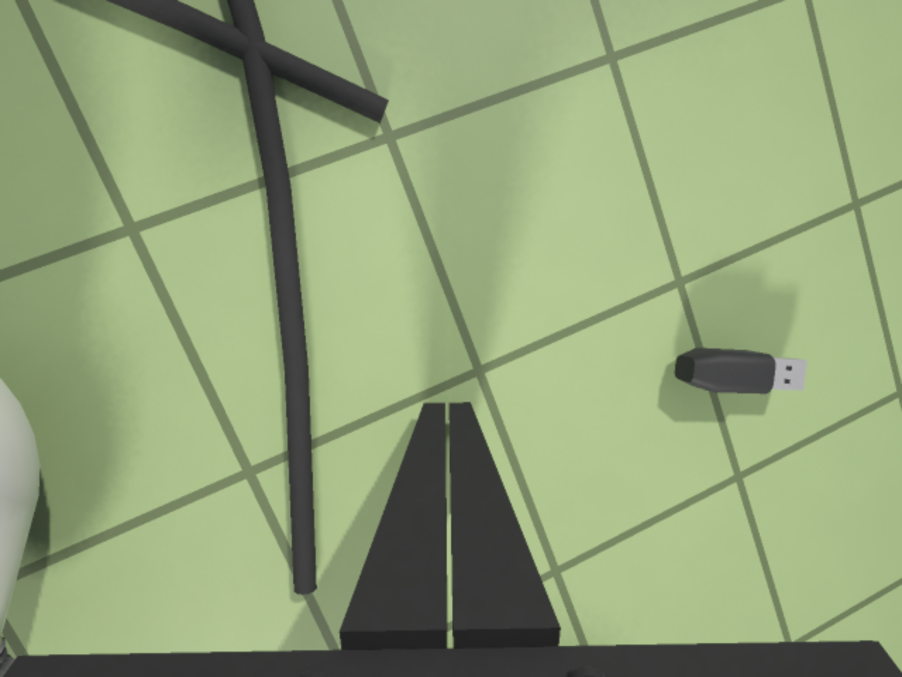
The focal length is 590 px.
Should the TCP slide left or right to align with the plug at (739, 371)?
Right.
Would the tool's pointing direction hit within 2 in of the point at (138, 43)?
No.
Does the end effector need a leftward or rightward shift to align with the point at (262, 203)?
Left.
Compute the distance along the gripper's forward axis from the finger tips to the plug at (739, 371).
1.0 cm.
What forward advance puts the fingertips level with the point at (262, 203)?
1.2 cm.
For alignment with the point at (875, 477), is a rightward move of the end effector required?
Yes.
